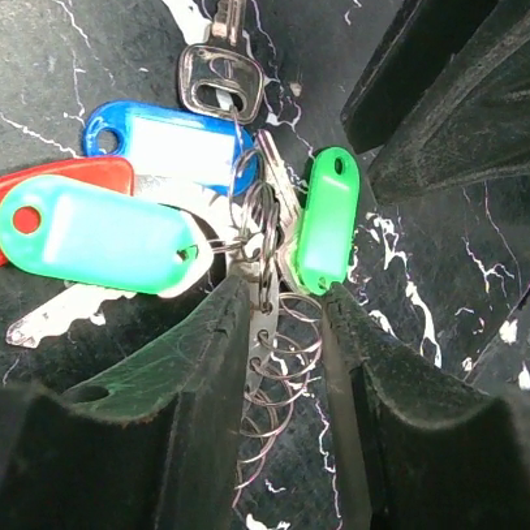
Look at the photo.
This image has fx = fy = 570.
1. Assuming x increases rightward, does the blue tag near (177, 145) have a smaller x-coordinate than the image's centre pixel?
Yes.
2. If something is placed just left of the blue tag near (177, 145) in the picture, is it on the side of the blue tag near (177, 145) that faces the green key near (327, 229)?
No.
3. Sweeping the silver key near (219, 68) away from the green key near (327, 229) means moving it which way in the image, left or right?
Left.
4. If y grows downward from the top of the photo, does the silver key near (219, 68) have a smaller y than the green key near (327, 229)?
Yes.
